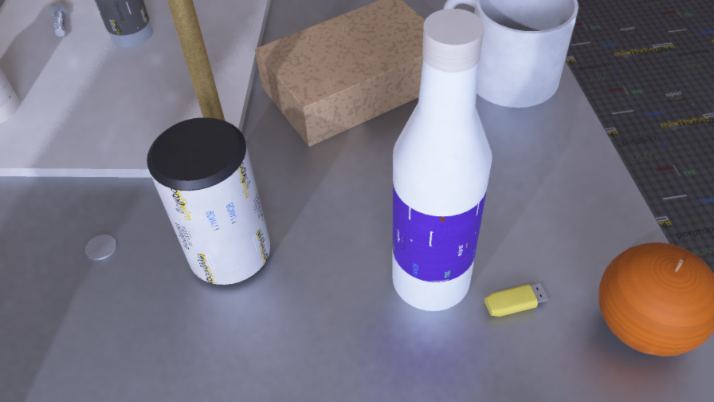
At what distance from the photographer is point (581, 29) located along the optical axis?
6.787ft

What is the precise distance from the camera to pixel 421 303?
479 mm

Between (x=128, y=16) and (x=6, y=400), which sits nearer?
(x=6, y=400)

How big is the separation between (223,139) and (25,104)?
1.020 ft

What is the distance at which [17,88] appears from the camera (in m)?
0.649

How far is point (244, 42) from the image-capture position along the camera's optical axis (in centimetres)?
68.1

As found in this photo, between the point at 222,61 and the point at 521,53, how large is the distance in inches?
11.65

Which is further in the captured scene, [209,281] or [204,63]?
[209,281]

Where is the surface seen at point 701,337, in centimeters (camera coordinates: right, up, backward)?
(22.0, -8.7, -41.5)

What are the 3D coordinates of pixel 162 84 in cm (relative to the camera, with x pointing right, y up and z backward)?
(-19.2, 11.6, -64.4)

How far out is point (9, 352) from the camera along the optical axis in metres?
0.477

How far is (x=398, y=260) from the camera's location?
460mm

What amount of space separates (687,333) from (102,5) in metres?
0.588

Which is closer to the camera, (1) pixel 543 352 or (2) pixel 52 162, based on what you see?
(1) pixel 543 352

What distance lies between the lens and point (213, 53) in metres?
0.671

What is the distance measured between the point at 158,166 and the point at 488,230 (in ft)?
0.865

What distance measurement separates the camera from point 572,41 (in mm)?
2033
